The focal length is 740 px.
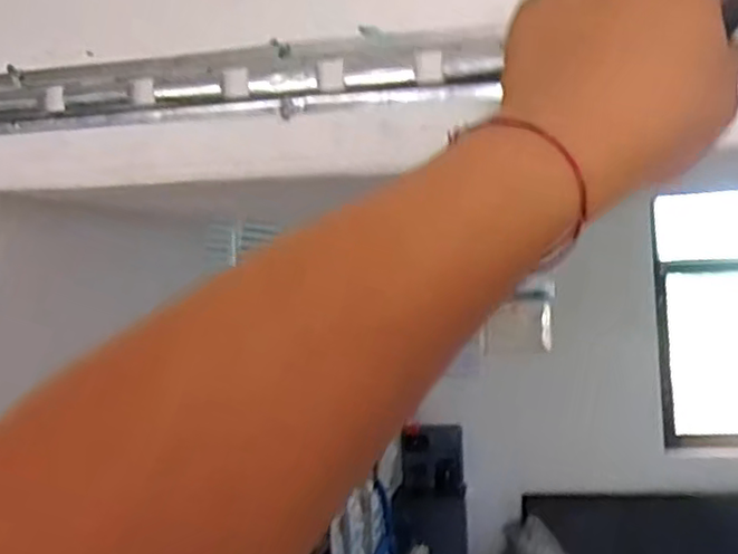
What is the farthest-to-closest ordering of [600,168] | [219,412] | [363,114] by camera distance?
[363,114], [600,168], [219,412]

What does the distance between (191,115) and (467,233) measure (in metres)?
0.22

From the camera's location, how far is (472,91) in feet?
1.17

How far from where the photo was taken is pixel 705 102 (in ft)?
0.87

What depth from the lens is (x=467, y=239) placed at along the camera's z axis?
0.706 feet

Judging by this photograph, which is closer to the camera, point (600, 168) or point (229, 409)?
point (229, 409)

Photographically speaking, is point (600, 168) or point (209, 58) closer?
point (600, 168)

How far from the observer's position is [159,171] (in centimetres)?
39.6

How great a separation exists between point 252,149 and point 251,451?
21.6 centimetres

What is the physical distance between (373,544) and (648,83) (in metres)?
2.63

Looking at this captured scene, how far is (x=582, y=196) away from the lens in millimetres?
227

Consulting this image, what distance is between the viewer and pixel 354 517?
2529 millimetres

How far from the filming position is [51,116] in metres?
0.41

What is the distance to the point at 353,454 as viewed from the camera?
0.22 m

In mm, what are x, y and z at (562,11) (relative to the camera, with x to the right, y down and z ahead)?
(75, -104, 279)

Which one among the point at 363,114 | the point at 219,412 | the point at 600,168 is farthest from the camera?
the point at 363,114

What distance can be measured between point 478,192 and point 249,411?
9.0 cm

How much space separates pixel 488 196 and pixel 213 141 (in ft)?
0.68

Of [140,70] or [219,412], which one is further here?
[140,70]

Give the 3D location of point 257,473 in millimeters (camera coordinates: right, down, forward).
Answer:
(-29, 51, 203)

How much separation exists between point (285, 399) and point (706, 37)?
0.650 feet

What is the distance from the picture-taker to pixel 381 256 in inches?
8.31

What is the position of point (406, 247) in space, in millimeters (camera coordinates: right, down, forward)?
(11, -9, 212)
